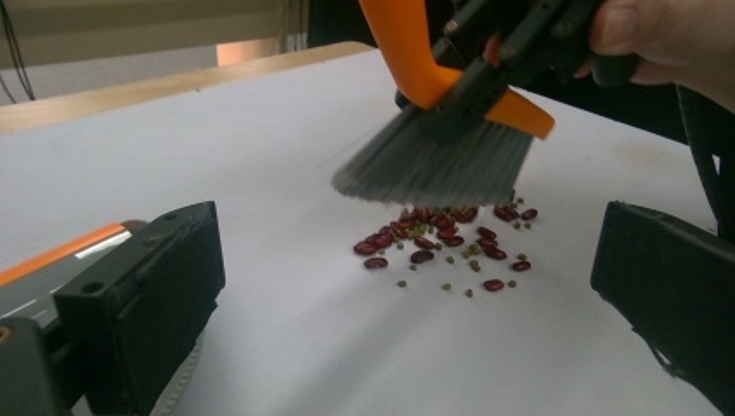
deeper of the surface at <357, 231> and the surface at <373, 170>: The surface at <357, 231>.
3D distance between the beans at <451, 243> and the surface at <668, 330>: 0.198 meters.
sensor-to-orange brush at <437, 143> distance: 0.181 meters.
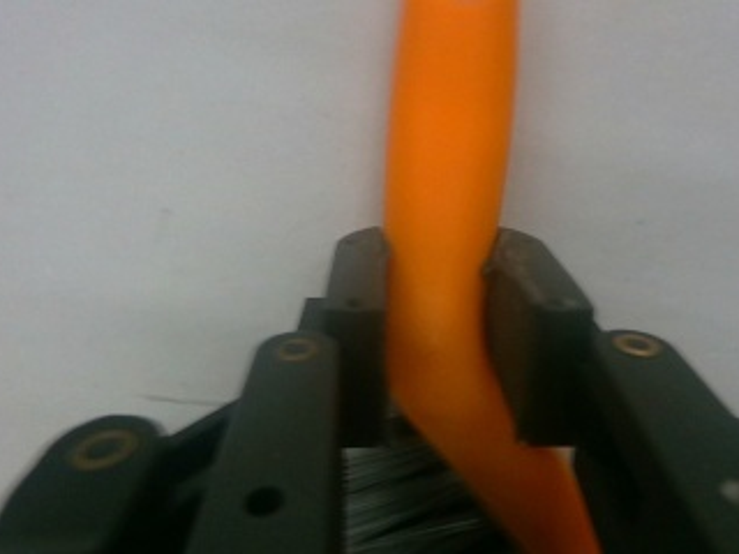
deeper of the surface at <728, 192> and the orange brush handle at <446, 231>: The surface at <728, 192>.
3D distance between the orange brush handle at <446, 231> and the surface at <158, 292>: 0.068 meters.
sensor-to-surface at <693, 204> distance: 0.106 meters.
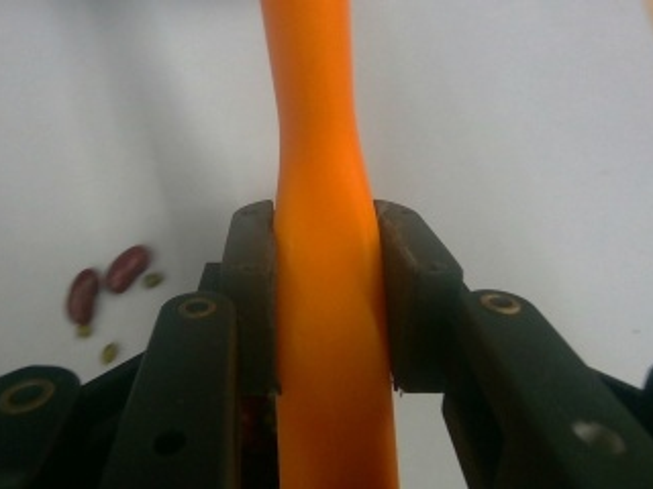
deeper of the surface at <121, 184> and the handle at <321, 306>: The surface at <121, 184>.
3D distance between the handle at <321, 306> and the surface at <490, 202>: 0.129 meters.
sensor-to-surface at <192, 331> distance: 0.065 meters.
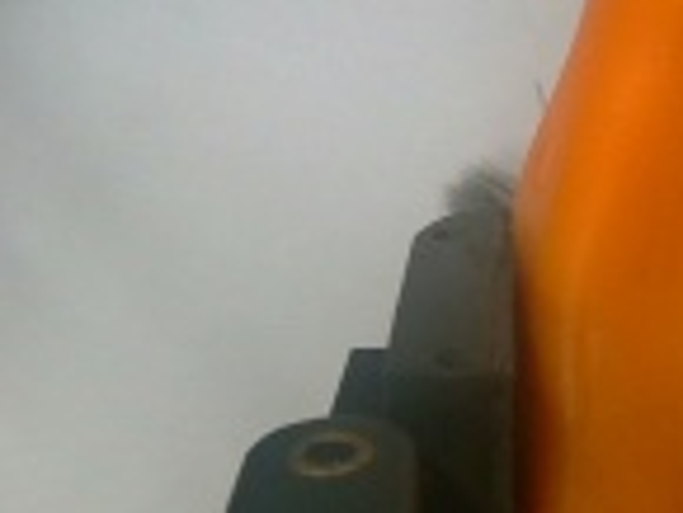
deeper of the orange handle at <680, 96> and the surface at <7, 181>: The surface at <7, 181>.
3D distance between the surface at <261, 223> and the orange handle at <680, 96>: 0.110 meters.
sensor-to-surface at <105, 440> distance: 0.183 meters.
